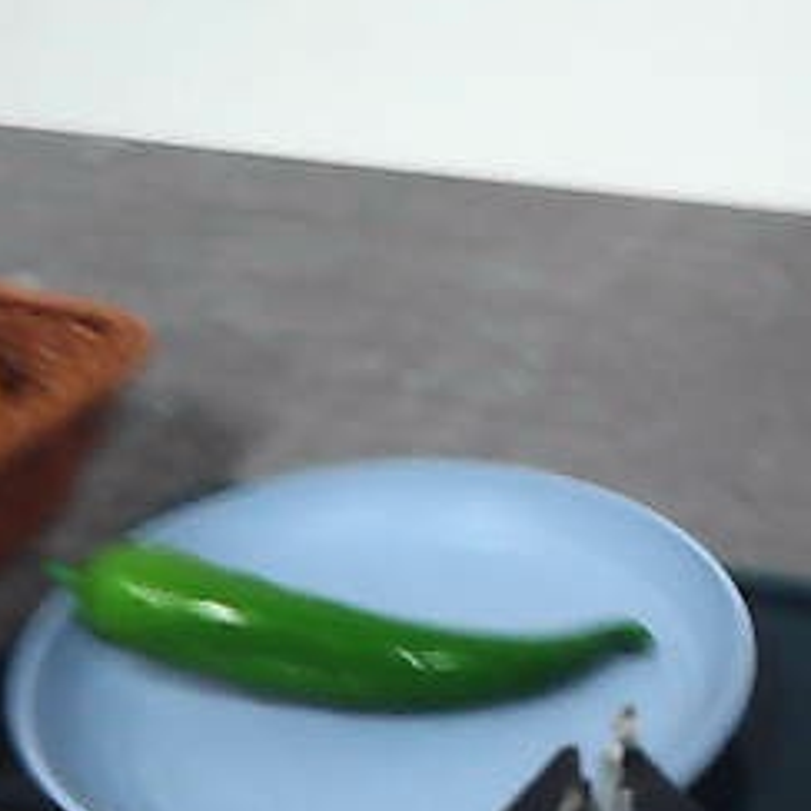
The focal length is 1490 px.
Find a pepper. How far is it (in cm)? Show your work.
Pixel: (214, 619)
Edge pixels: (73, 598), (568, 678)
Size in pixels = sqrt((568 - 73)**2 + (678 - 598)**2) = 501 px
Real size ~ 14.0 cm
Distance = focal length * real size / size in pixels = 1490 * 14.0 / 501 = 41.6 cm
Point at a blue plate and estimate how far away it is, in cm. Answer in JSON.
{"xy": [250, 799], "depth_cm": 39.6}
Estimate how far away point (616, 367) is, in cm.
62.9
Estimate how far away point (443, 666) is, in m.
0.413
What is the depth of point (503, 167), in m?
0.824
